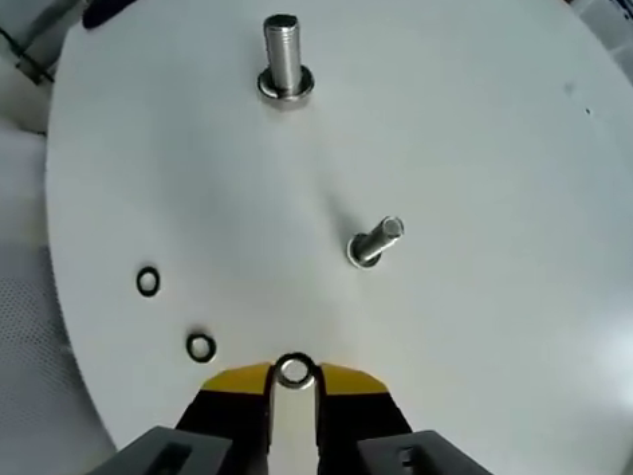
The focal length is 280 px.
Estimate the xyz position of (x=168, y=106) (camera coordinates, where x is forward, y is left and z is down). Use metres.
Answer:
(0.179, 0.110, -0.101)

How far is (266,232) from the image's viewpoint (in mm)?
161

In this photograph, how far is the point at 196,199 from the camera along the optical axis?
0.16 meters

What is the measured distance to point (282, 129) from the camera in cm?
17.6

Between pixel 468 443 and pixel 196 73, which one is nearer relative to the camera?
pixel 468 443

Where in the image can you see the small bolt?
(374,240)

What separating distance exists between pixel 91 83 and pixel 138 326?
0.807ft

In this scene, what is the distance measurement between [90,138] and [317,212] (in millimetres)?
201

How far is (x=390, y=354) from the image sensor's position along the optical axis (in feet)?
0.49

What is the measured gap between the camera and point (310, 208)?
0.541 feet

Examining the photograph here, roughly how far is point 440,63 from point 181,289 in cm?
26.7

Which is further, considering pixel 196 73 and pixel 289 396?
pixel 196 73

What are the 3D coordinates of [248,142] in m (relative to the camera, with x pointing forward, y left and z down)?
(0.173, 0.043, -0.061)

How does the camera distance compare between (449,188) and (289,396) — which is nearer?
(289,396)

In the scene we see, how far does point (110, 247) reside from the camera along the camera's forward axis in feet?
0.51

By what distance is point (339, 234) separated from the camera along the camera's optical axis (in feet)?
0.53

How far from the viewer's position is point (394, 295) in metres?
0.16

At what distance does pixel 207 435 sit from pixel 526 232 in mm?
221
